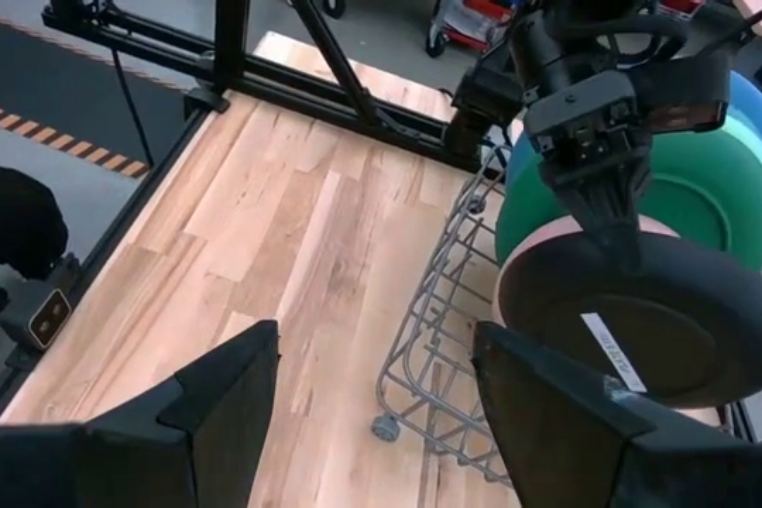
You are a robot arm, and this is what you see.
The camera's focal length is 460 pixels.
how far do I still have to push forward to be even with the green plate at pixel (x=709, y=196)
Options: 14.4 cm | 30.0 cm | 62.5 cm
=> 30.0 cm
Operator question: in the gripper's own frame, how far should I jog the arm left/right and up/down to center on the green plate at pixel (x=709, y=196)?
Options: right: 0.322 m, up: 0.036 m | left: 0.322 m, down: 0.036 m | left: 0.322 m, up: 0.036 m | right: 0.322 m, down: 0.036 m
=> right: 0.322 m, down: 0.036 m
